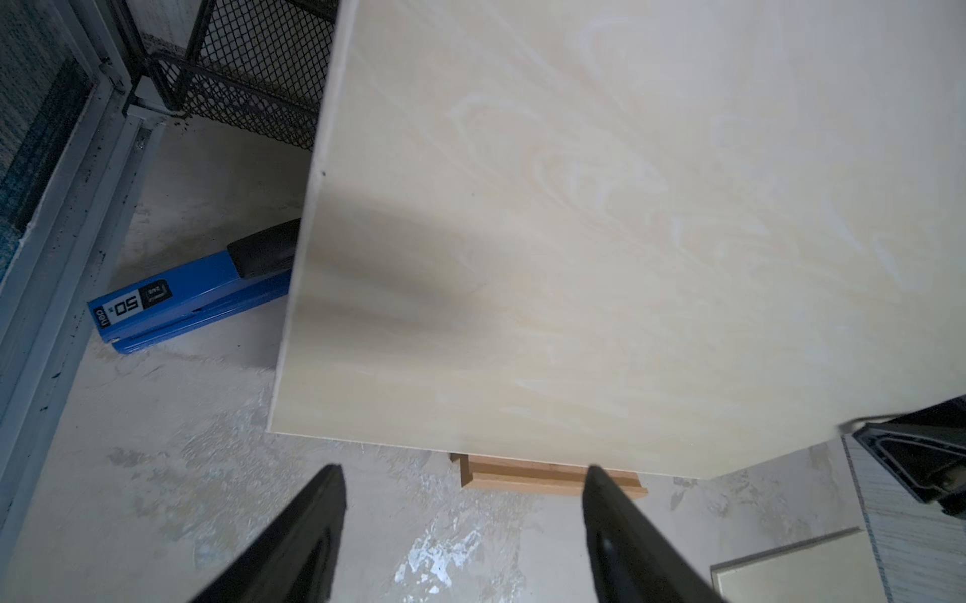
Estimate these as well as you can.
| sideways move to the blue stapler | Left 0.180 meters. |
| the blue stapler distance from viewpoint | 0.214 meters. |
